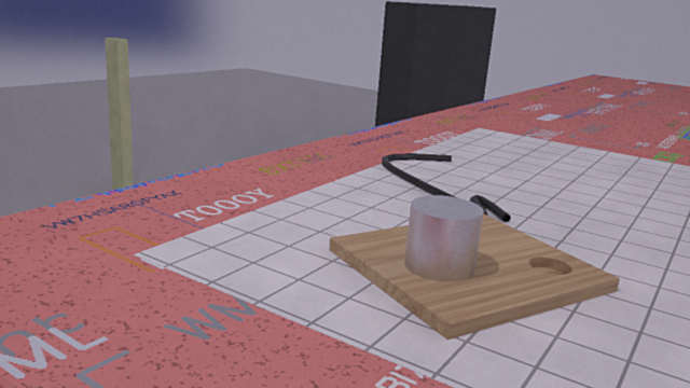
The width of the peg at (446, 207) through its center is 40 mm.
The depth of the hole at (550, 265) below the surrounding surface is 7 mm.
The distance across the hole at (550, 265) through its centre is 24 mm.
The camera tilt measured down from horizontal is 18 deg.
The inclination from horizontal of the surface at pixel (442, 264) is 90 deg.
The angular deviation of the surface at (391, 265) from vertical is 90 deg.
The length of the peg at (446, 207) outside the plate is 36 mm.
